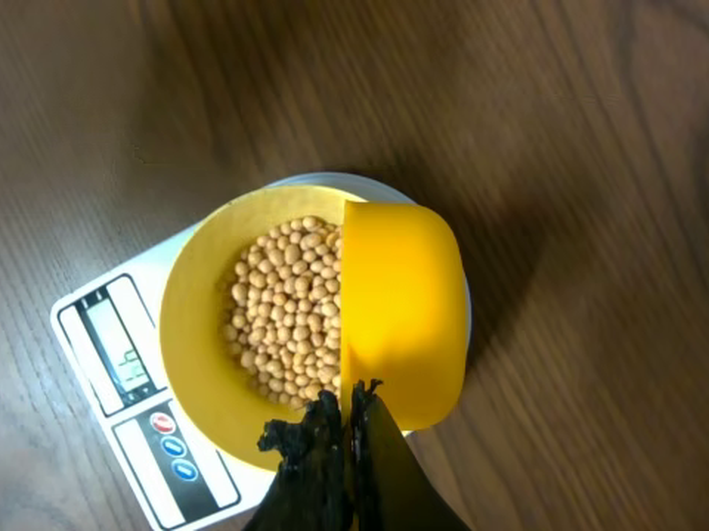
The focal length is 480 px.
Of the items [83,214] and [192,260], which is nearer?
[192,260]

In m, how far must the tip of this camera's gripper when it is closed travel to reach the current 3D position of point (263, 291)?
0.140

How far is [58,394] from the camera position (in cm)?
28.3

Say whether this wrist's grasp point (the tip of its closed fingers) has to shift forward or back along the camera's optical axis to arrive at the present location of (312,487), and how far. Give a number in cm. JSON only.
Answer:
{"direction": "back", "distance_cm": 2.9}

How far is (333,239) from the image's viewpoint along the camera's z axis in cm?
22.3

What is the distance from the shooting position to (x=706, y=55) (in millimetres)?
267

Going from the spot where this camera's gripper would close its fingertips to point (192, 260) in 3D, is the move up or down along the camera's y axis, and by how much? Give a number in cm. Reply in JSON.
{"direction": "up", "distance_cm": 3.7}

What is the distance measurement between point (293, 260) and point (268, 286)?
1.9 cm

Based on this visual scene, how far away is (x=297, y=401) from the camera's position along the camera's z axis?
23.3 centimetres

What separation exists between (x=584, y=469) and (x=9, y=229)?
1.202 feet

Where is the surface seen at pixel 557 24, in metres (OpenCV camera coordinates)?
(0.113, -0.134, 0.269)

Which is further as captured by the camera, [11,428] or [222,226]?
[11,428]

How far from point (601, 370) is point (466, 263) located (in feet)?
0.315

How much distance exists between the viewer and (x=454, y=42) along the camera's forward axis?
27.1 centimetres

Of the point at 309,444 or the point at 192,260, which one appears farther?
the point at 192,260

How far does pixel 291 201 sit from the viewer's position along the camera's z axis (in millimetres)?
205

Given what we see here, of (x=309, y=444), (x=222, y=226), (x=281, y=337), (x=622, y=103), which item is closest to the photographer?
(x=309, y=444)

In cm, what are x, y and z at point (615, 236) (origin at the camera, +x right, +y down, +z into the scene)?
(14.4, -1.6, 27.1)

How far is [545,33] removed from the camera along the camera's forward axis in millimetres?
270

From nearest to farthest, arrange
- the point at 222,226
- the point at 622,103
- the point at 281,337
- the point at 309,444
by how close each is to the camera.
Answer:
the point at 309,444 < the point at 222,226 < the point at 281,337 < the point at 622,103

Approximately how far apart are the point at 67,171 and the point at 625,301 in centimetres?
33.2

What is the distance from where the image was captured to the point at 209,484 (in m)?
0.261

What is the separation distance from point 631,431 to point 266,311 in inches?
8.40

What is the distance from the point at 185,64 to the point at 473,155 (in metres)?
0.175

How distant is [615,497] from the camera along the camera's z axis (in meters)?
0.274

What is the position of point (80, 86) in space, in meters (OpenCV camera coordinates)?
(-0.165, -0.108, 0.278)

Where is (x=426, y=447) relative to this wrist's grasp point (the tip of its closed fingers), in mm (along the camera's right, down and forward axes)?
(46, 70, 182)
